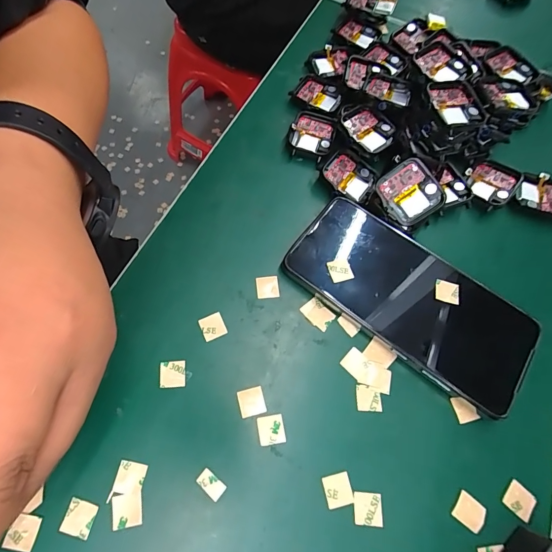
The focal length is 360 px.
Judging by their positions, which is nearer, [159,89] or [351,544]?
[351,544]

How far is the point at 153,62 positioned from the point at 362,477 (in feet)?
5.237

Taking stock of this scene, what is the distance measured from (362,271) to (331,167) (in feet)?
0.295

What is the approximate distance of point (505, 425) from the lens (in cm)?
24.1

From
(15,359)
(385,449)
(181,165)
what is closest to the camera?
(15,359)

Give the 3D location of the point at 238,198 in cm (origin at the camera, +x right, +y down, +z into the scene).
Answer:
(-3.0, -6.2, 27.5)

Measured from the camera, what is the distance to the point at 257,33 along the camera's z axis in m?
0.650

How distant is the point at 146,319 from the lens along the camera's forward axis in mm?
232

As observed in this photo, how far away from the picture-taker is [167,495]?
0.203 m

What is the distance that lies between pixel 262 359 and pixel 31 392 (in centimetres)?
15.0

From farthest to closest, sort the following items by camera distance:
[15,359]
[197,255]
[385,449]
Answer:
[197,255] > [385,449] > [15,359]

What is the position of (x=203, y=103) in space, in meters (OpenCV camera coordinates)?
(-0.261, -0.617, 1.214)

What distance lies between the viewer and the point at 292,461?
218 mm

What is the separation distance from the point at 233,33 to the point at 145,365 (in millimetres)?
670

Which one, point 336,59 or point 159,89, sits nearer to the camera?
point 336,59

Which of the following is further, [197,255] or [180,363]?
[197,255]

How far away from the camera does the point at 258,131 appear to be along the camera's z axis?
0.306 metres

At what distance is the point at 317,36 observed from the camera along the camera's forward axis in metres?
0.353

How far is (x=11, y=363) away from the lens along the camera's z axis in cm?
9.6

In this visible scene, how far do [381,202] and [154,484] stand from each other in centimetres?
23.7

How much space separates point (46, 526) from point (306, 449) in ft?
0.475

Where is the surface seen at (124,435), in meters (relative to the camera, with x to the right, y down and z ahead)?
(-0.088, 0.092, 0.208)

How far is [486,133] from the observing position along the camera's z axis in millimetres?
290
